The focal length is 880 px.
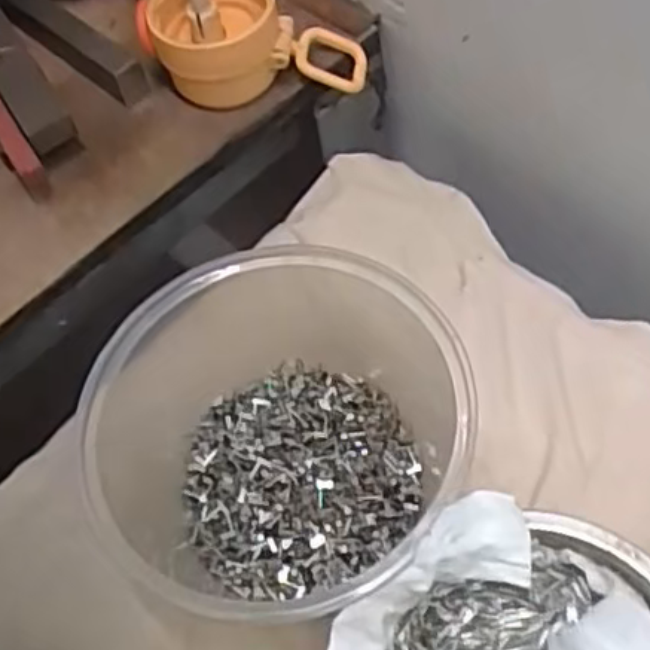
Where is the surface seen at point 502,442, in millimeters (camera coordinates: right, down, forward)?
(76, 50, 388)

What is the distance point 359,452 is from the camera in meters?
0.373

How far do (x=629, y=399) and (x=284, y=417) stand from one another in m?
0.147

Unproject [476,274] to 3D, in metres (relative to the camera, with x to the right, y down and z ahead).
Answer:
(0.074, -0.025, 0.435)

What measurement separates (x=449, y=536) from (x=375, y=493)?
0.041 metres

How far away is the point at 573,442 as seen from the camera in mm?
378

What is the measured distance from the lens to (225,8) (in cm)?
45.2

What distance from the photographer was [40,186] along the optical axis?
1.427 feet

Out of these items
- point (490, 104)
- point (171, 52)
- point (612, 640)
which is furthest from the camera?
point (490, 104)

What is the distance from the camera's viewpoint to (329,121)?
49.5cm

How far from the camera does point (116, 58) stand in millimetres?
452

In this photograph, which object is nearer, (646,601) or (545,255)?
(646,601)

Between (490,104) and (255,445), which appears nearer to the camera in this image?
(255,445)

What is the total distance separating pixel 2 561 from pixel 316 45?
29.5 centimetres

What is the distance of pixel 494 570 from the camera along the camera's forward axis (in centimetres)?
33.8

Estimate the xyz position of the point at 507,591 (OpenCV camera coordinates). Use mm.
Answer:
(70, 102, 351)

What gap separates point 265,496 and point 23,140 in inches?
8.27

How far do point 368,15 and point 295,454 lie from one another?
0.818ft

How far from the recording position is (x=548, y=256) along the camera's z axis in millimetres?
522

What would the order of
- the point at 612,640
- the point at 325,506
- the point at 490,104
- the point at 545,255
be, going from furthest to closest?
the point at 545,255, the point at 490,104, the point at 325,506, the point at 612,640

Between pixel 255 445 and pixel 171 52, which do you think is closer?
pixel 255 445

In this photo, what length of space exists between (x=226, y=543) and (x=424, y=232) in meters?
0.180

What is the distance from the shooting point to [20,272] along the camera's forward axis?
417mm
